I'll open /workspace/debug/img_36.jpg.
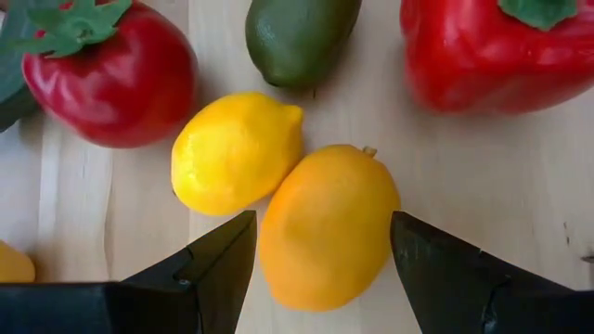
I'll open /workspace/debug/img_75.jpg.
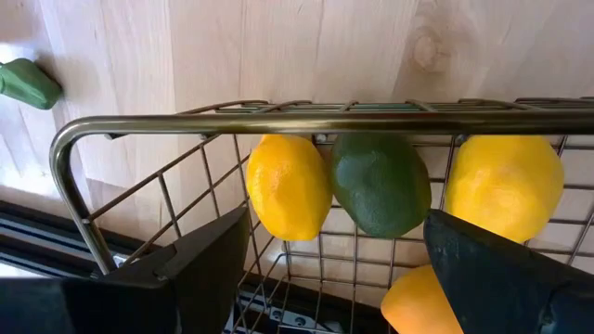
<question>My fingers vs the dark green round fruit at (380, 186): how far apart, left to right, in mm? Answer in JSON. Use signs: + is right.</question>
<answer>{"right_mm": 31}</answer>
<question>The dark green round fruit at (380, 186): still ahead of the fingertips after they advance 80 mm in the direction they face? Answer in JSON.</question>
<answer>{"value": false}</answer>
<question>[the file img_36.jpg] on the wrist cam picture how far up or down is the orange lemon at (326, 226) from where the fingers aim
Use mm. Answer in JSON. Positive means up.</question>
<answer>{"up_mm": -3}</answer>
